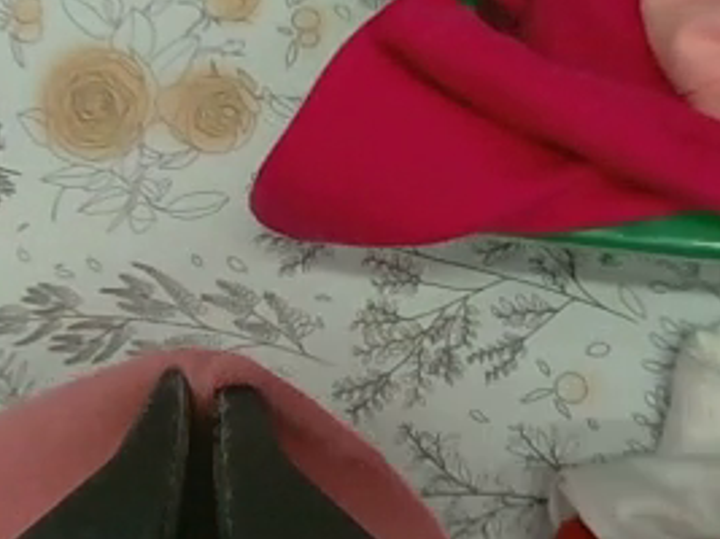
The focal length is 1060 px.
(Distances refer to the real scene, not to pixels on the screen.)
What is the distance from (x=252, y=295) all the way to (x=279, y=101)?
0.063 m

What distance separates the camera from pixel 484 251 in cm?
32.8

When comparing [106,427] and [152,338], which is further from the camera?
[152,338]

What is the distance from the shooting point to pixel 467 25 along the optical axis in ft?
0.837

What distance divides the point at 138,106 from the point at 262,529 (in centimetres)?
27.3

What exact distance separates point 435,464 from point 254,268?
81 mm

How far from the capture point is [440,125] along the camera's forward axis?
0.255 meters

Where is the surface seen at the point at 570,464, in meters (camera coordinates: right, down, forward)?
(0.060, 0.057, 0.318)

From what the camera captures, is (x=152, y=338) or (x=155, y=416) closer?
(x=155, y=416)

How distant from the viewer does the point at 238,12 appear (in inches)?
13.60

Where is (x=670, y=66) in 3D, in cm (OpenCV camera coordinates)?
(7.6, -5.0, 27.4)

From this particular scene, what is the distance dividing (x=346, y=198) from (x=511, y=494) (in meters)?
0.112

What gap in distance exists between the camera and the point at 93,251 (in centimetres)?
33.8

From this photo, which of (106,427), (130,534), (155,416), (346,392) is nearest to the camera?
(130,534)

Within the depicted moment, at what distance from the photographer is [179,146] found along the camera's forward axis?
34.1cm

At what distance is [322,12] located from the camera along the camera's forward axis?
0.343 metres

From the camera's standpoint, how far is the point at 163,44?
346mm

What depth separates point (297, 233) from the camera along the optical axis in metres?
0.275

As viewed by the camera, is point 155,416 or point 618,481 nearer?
point 155,416

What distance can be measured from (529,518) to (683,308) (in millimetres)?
75

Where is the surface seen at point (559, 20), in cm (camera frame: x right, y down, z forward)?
(5.4, -6.9, 30.0)

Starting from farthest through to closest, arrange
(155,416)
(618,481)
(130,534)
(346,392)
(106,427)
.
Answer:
(346,392) > (618,481) > (106,427) > (155,416) > (130,534)

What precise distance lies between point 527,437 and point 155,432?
0.715 ft
